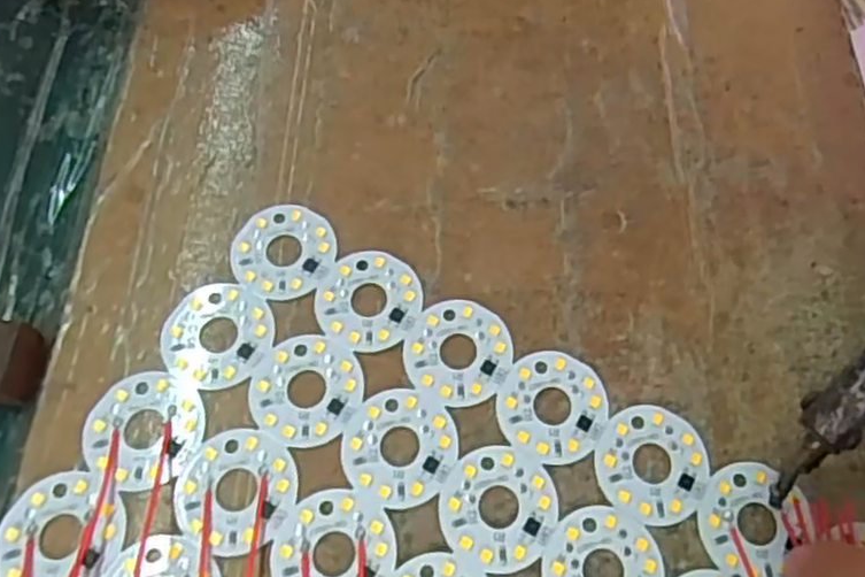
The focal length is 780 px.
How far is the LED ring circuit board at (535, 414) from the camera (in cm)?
21.9
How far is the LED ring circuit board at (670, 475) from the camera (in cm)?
21.3
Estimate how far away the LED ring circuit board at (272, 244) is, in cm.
23.6
